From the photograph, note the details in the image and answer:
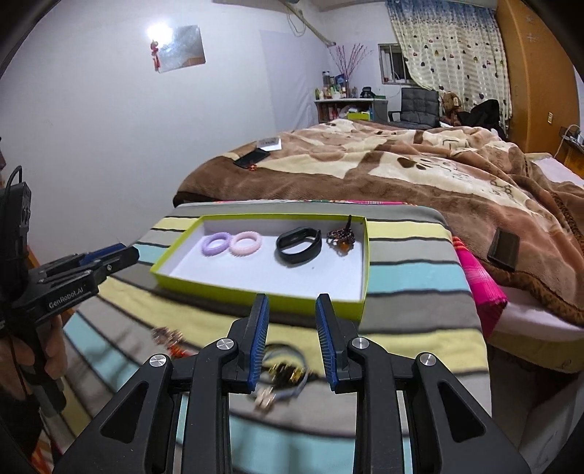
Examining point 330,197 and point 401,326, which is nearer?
point 401,326

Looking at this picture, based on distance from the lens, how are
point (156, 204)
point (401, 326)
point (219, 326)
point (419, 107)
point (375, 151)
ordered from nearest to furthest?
point (401, 326) < point (219, 326) < point (375, 151) < point (156, 204) < point (419, 107)

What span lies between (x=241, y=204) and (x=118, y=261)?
316 millimetres

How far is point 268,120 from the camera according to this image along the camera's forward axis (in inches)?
73.10

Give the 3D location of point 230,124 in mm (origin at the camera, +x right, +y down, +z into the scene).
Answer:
(-489, -983, 1598)

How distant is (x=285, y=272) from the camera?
0.28 m

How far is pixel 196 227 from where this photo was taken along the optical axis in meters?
0.37

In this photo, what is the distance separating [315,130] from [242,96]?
2.936ft

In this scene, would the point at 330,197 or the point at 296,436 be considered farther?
the point at 330,197

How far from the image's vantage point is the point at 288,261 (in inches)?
11.39

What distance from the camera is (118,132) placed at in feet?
3.22

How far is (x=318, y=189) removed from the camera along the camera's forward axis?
0.59m

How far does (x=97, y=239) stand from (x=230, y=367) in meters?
1.65

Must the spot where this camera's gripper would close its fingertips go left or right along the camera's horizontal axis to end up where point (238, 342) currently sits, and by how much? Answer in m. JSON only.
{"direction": "left", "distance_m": 0.022}

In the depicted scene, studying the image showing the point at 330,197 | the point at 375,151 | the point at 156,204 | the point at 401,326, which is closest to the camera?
the point at 401,326

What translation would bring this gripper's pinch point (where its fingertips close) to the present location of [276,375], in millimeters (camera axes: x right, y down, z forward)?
(-13, 75, 40)

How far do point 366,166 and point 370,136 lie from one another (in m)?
0.47

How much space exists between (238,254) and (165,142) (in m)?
1.43

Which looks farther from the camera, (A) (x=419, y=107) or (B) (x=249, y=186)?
(A) (x=419, y=107)

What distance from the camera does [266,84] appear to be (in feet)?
5.51

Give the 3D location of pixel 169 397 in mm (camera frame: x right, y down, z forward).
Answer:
(-42, 53, 56)

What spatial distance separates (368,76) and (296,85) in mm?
904

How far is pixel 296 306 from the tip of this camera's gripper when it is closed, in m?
0.09

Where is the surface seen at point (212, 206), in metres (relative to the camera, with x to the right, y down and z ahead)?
(-0.176, -0.087, 0.480)

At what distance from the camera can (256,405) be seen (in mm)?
152

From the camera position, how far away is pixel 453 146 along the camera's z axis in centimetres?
82.7

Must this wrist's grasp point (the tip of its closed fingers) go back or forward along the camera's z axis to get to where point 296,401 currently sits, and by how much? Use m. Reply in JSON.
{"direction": "forward", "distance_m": 0.023}
